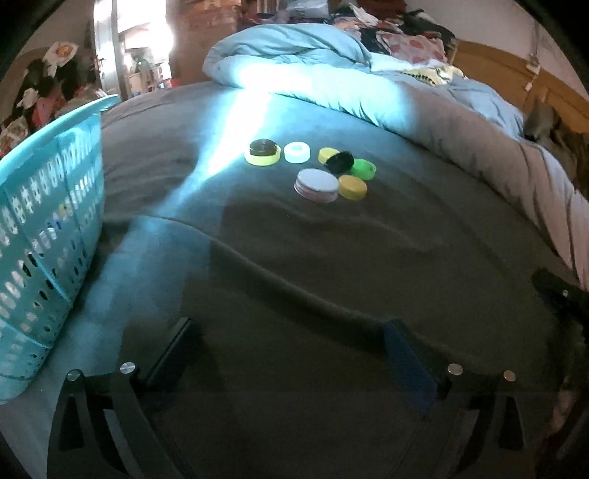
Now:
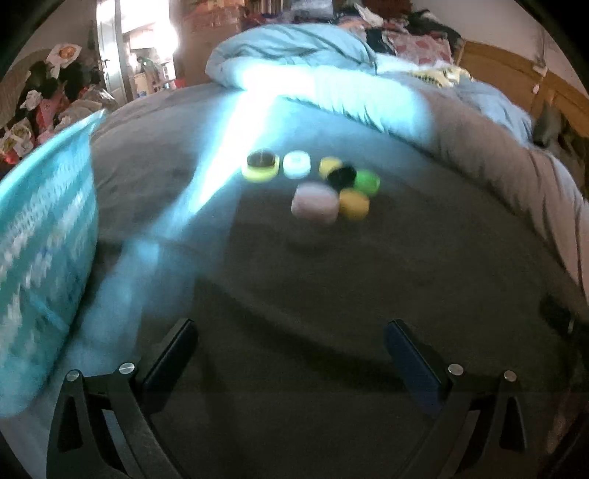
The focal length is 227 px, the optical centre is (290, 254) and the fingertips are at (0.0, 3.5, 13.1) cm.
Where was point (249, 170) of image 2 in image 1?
[252, 156]
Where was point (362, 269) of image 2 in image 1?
[362, 242]
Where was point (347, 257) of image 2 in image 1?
[348, 232]
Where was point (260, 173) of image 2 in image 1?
[263, 159]
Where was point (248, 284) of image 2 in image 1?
[254, 256]
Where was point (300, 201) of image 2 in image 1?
[302, 184]
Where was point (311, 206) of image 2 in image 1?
[313, 188]
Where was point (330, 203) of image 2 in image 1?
[331, 186]
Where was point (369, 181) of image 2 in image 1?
[365, 168]
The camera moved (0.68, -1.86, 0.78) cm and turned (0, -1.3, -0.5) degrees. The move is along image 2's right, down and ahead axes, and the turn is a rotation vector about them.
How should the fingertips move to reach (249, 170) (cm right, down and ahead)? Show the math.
In image 1: (252, 156)
Lens distortion: too large to triangulate
Depth ≈ 21.8 cm
Right of the camera ≈ -4.2 cm
Down from the camera ≈ -8.6 cm
From the fingertips = (right, down, depth) - fingertips = (-4.2, -8.6, 21.8) - (0.0, 3.5, 13.1) = (-4.2, -12.1, 8.7) cm
If I closed now, would that point be between the fingertips? no
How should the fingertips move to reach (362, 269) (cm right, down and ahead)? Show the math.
In image 1: (362, 242)
Lens distortion: small
Without the rotation = (362, 242) rotated by (0, 1.3, 0.5) degrees = (368, 243)
Shift in y = 243 - 269 = -26 px
Pixels from centre = 243 - 254 = -11 px
Depth = (focal length * move down - pixels from centre * move ahead) / shift = (227 * (-1.86) - (-11) * 0.78) / (-26) = (-422.22 - (-8.58)) / (-26) = -413.64 / (-26) = 15.9 cm
Right of the camera ≈ 5.2 cm
Down from the camera ≈ 1.1 cm
From the fingertips = (right, down, depth) - fingertips = (5.2, 1.1, 15.9) - (0.0, 3.5, 13.1) = (5.2, -2.4, 2.8) cm
If I closed now, would that point be between the fingertips? no
